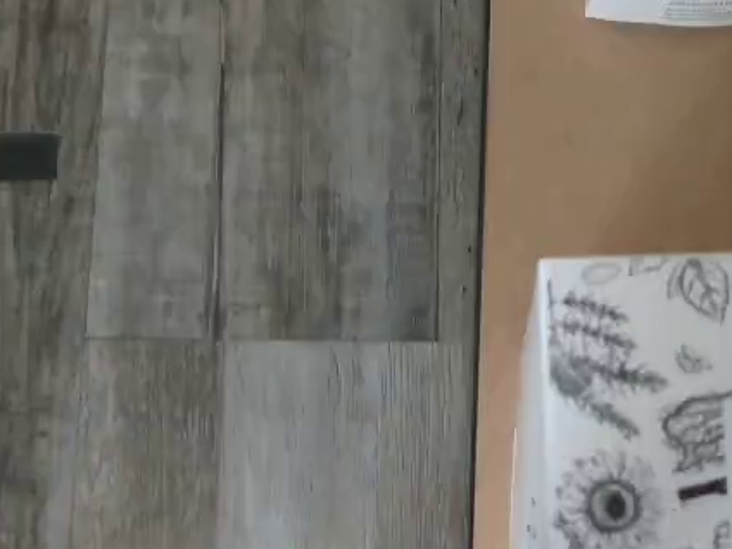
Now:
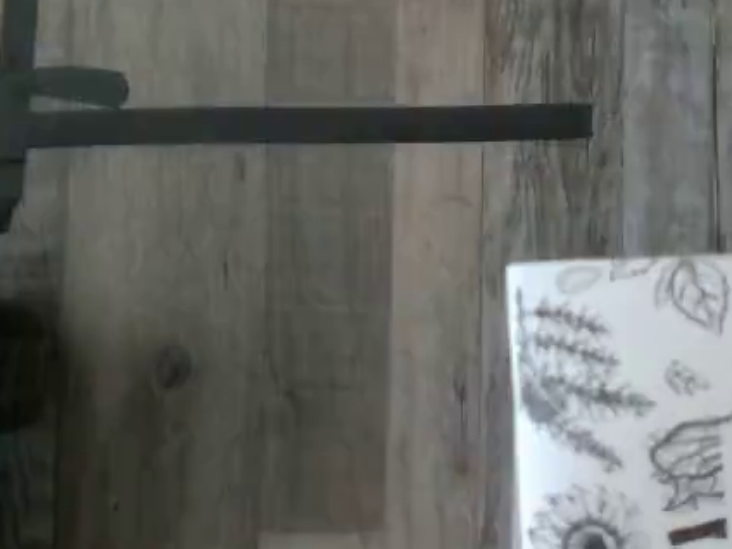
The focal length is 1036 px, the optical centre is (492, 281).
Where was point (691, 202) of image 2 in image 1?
[183, 263]
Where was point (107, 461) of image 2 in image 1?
out of view
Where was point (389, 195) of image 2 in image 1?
out of view
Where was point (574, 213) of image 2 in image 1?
[26, 276]
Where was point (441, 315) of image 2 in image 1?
out of view
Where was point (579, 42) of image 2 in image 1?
[48, 57]
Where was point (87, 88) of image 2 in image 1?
out of view
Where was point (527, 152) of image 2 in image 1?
out of view
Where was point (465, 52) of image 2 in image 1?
out of view
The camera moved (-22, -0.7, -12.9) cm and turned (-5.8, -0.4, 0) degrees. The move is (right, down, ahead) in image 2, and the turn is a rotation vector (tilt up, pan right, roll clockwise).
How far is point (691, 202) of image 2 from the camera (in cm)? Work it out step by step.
Match in image 1: (183, 263)
Lens distortion: small
With the camera's turn undone = (183, 263) rotated by (5.8, 0.4, 0) degrees = (189, 158)
Disparity in x = 189 - 691 = -502 px
Pixels from centre = 189 - 492 = -303 px
Depth = (focal length × move right - pixels from centre × move ahead) / disparity = (1036 × (-22) - (-303) × (-12.9)) / (-502) = (-22792 - 3908.7) / (-502) = -26700.7 / (-502) = 53.2 cm
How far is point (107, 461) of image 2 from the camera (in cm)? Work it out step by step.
Match in image 1: out of view, so can't triangulate
Estimated depth ≈ 52.8 cm
